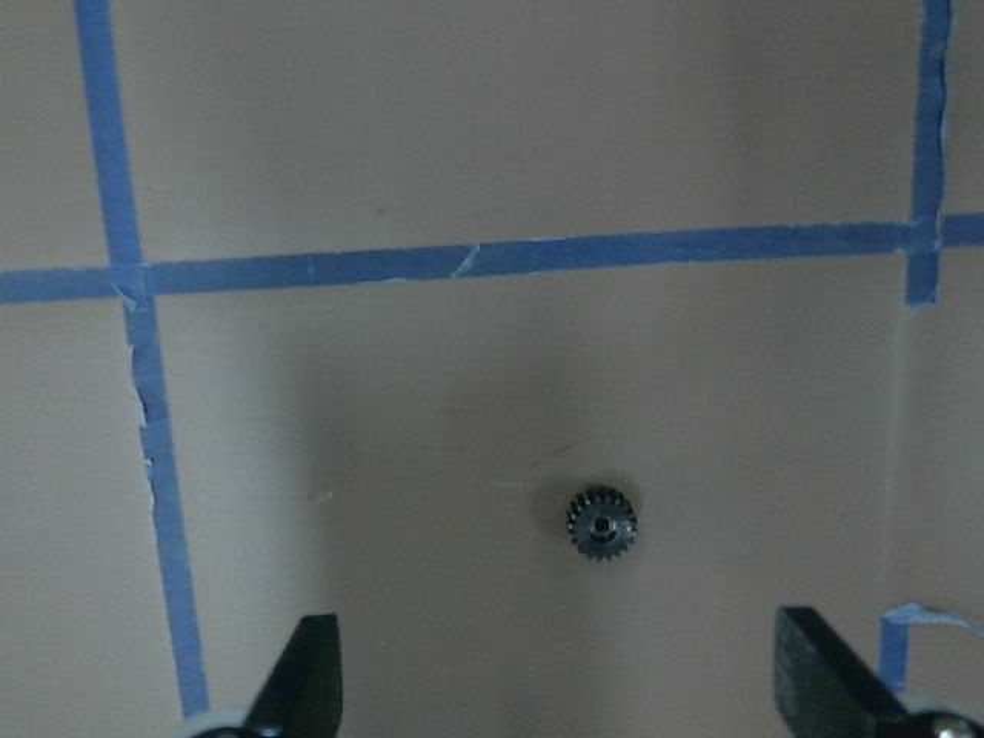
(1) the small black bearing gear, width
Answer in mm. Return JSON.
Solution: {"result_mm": 22}
